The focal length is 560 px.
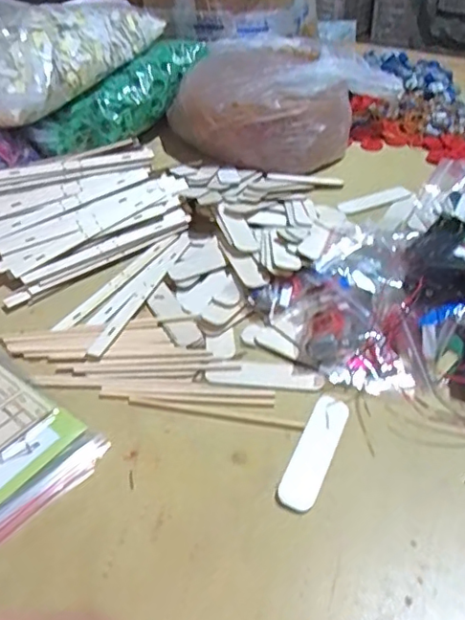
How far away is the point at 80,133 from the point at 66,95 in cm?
5.0

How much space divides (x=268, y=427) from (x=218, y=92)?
46.8cm

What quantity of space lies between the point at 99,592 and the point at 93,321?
0.855 ft

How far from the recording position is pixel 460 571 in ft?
1.219

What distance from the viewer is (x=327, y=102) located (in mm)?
757

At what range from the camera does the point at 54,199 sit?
0.640 m

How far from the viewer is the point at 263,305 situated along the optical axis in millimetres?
549

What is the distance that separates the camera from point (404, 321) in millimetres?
497

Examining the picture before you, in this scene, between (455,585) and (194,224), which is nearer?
(455,585)

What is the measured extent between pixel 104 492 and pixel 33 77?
50.3 cm

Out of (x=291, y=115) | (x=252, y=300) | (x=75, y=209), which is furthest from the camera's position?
(x=291, y=115)

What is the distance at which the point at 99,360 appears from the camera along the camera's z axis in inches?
20.17

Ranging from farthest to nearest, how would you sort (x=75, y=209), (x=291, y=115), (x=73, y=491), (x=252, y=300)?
(x=291, y=115) > (x=75, y=209) > (x=252, y=300) > (x=73, y=491)

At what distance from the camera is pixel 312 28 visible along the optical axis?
3.552ft

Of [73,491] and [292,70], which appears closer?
[73,491]

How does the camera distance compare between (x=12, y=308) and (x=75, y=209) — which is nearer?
(x=12, y=308)

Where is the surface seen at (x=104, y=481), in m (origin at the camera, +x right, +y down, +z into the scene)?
(-0.096, 0.130, 0.427)

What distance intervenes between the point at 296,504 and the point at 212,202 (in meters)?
0.358

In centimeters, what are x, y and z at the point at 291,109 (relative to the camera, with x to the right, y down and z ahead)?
(7.7, -26.1, 72.9)

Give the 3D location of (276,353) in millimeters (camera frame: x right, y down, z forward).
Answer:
(41, 40, 522)

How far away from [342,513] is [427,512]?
2.37 inches

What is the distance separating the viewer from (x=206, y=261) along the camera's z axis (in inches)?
23.81

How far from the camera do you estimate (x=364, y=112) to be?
2.884 feet
